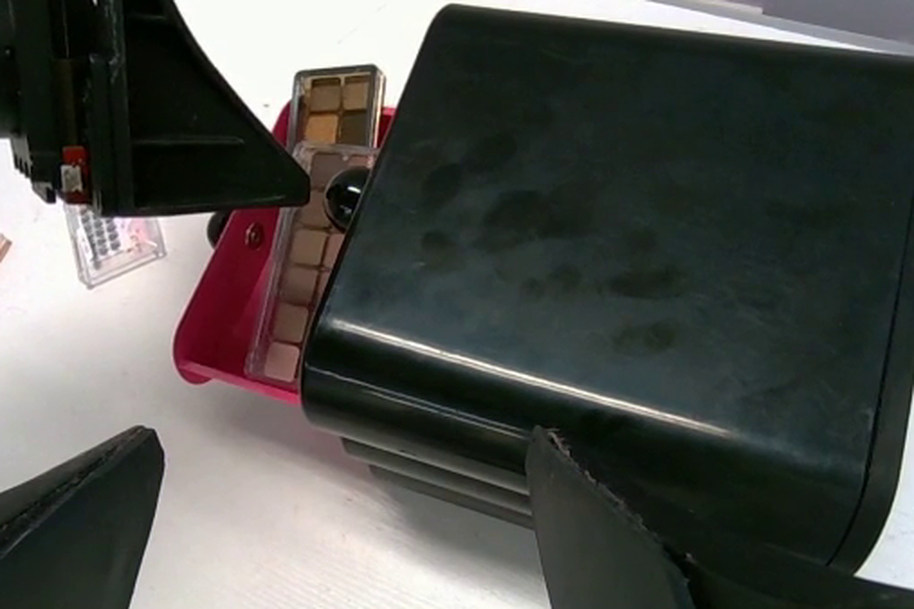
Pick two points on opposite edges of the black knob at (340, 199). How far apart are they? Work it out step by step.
Physical span ≈ 2.5 cm
Opposite edges: (333, 222), (353, 166)
Apparent span = √((353 − 333)² + (222 − 166)²) = 59 px
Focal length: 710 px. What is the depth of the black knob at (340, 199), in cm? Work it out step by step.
Distance = focal length × physical span ÷ apparent span = 710 × 2.5 ÷ 59 = 30.1 cm
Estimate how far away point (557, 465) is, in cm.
12.8
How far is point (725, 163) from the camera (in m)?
0.240
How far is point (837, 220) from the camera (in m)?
0.226
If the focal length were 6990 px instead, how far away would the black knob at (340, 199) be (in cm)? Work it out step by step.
Distance = focal length × physical span ÷ apparent span = 6990 × 2.5 ÷ 59 = 296.2 cm
